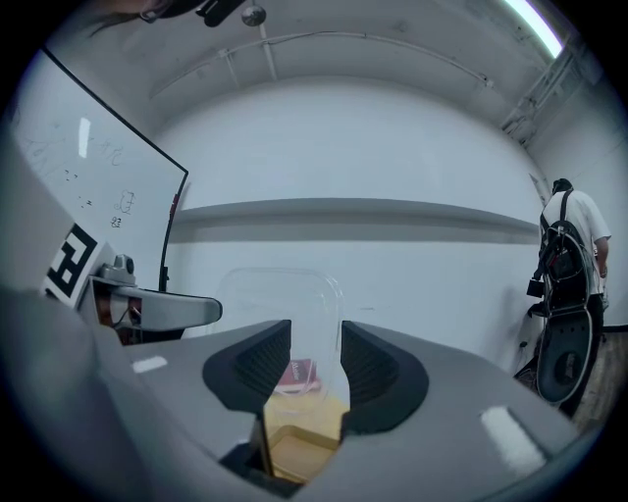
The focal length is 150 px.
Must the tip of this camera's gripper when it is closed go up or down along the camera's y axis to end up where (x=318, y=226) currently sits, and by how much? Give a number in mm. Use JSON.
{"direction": "up", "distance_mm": 164}

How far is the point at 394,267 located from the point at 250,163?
0.940 m

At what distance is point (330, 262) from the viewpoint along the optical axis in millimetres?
719

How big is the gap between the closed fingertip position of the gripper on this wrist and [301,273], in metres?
0.611

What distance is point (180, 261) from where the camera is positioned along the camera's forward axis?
760 millimetres

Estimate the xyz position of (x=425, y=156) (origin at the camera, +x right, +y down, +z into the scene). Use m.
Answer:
(0.641, -0.541, 0.668)

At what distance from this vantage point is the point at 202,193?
67.6 cm

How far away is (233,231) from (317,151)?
2.111ft

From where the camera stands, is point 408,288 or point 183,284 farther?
point 183,284

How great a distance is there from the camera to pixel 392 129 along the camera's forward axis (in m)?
0.725

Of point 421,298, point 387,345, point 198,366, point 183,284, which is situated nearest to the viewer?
point 198,366

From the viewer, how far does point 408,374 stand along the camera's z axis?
4.4 cm

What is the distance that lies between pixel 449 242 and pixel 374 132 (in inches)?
31.49

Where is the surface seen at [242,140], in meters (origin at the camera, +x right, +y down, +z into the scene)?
(-0.464, -0.682, 0.758)

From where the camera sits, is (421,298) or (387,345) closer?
(387,345)

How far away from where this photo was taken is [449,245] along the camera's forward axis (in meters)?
0.704

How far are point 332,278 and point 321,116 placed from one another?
1016mm

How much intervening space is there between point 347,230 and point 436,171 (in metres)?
0.628

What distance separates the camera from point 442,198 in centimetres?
60.3

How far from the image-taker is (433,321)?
0.610m

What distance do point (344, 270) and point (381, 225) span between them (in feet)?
1.024

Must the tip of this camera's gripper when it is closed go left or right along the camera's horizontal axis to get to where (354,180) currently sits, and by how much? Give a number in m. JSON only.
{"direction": "right", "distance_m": 0.185}

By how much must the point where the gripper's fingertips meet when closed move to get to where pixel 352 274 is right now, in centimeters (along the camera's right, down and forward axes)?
(18.4, 7.3, 59.3)

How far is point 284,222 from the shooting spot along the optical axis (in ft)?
2.560

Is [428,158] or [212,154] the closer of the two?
[428,158]

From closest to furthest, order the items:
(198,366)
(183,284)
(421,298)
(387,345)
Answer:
(198,366), (387,345), (421,298), (183,284)

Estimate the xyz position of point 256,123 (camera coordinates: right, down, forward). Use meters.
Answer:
(-0.412, -0.867, 0.800)
